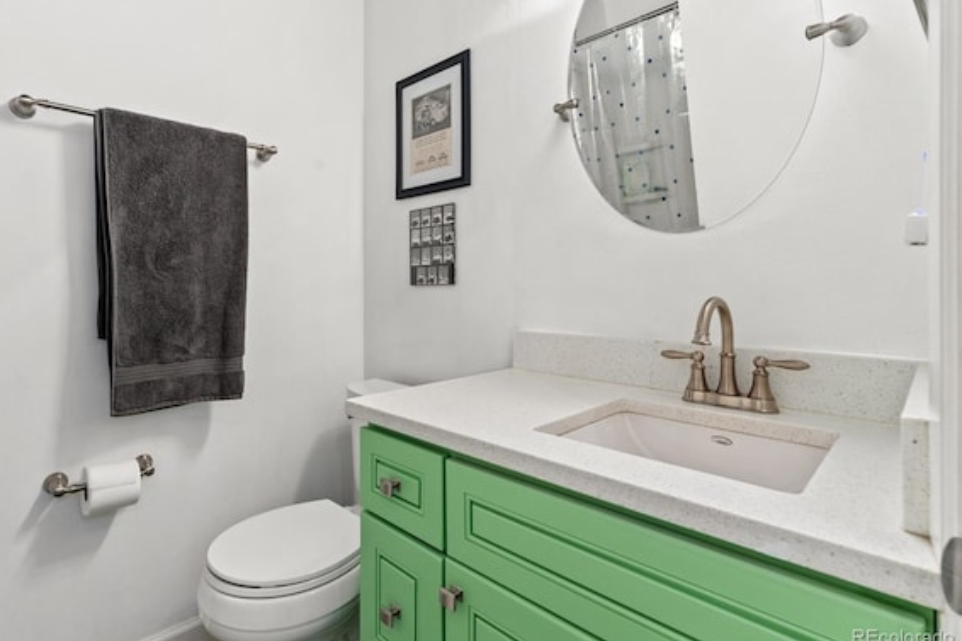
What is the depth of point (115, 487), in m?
1.269
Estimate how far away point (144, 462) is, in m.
1.256
